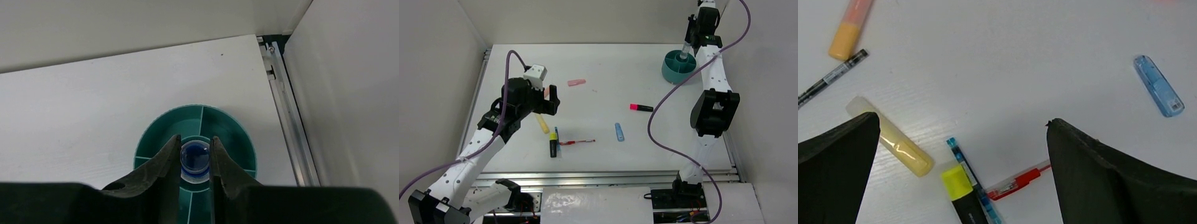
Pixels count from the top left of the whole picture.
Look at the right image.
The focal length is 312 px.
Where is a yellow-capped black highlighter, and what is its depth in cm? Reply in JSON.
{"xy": [968, 210], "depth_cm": 33.7}
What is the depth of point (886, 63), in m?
0.38
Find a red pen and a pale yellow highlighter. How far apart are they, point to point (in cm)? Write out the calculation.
Red pen: at (1016, 181), depth ≈ 35.7 cm
Pale yellow highlighter: at (890, 136), depth ≈ 34.9 cm
Difference in the image plane ≈ 15.2 cm
Depth difference = 35.7 - 34.9 = 0.8 cm
Straight-line distance = √(difference in the image plane² + depth difference²) = √(15.2² + 0.8²) = 15.2 cm
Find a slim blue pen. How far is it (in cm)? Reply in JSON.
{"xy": [955, 153], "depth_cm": 35.6}
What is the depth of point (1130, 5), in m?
0.42
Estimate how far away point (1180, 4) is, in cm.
42.6
